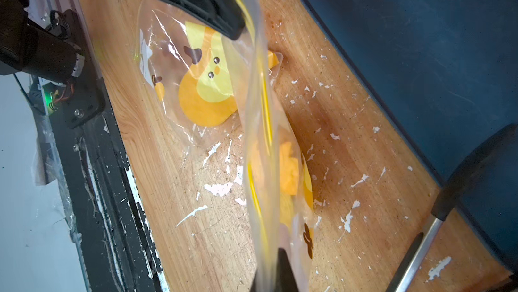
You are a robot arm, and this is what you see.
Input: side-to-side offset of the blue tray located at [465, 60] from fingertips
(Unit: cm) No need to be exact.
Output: 20 cm to the right
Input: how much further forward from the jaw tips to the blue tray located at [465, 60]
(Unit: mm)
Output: 173 mm
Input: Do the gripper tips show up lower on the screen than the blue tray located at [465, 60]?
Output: yes
